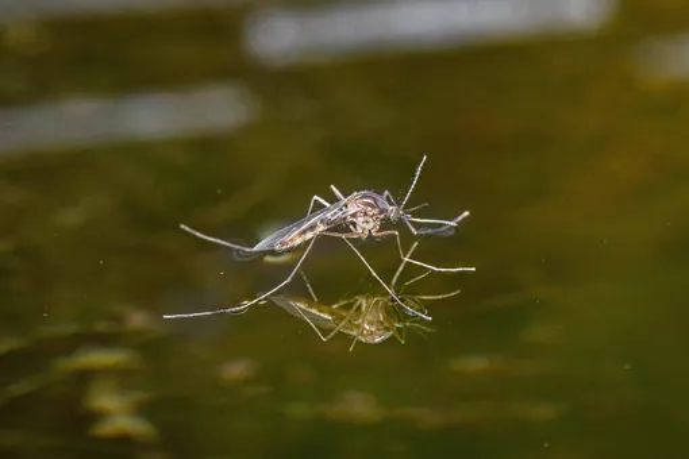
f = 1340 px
> depth from camera for the mosquito located at <334, 218>
Round it.
5 centimeters.
